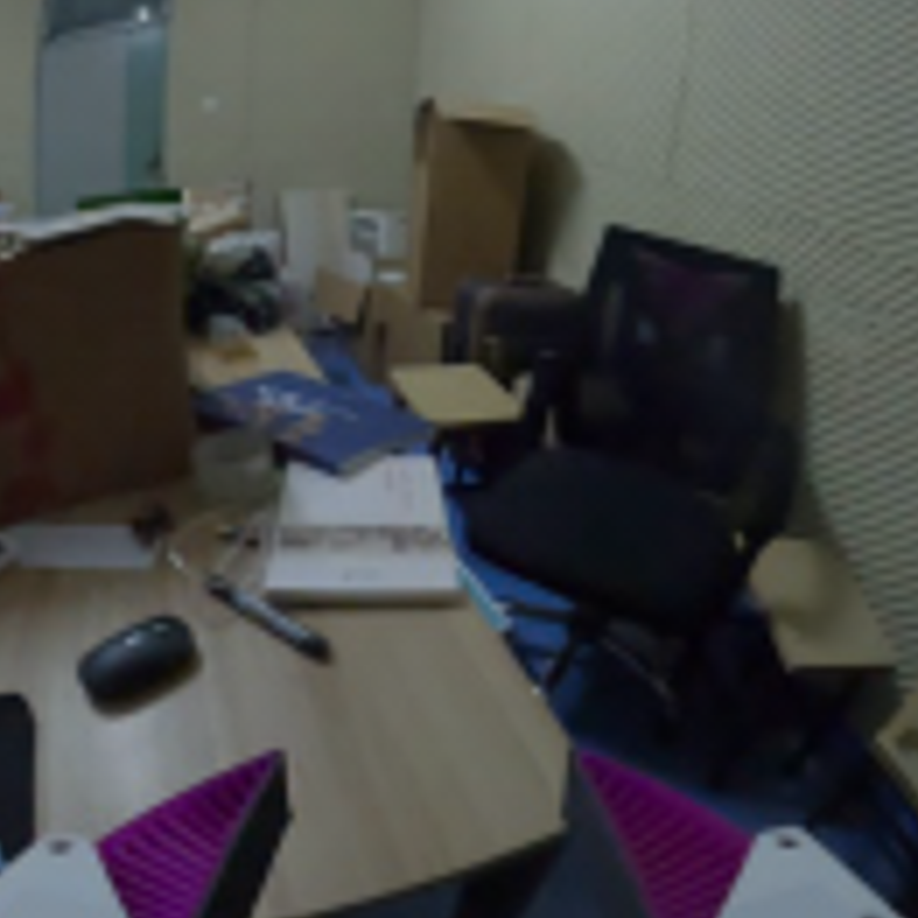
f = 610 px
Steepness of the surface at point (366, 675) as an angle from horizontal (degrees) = 0
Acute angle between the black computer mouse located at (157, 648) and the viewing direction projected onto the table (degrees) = 46
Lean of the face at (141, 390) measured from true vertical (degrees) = 1
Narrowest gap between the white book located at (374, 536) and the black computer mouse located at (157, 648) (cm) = 9
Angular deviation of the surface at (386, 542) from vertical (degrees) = 89
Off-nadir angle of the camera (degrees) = 61
